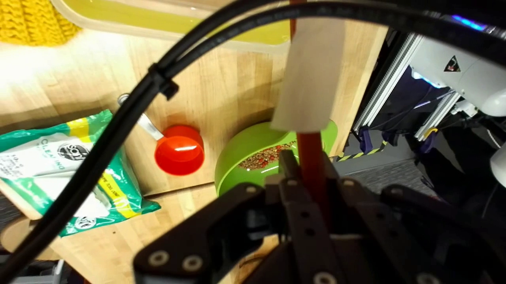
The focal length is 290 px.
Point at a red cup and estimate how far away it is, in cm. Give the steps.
Pixel: (180, 147)
Edges: (179, 125), (179, 175)
Span in pixels = 175 − 125 = 50 px
Real span ≈ 8.1 cm
Distance = focal length × real span ÷ span in pixels = 290 × 8.1 ÷ 50 = 47.0 cm
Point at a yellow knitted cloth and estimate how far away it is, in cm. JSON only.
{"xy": [34, 26], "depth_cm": 27.9}
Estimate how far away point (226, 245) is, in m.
0.104
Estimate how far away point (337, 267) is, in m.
0.073
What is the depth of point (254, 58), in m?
0.395
